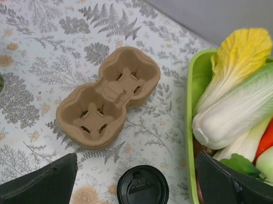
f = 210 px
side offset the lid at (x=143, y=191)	right 0.9cm
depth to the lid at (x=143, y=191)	37.8cm
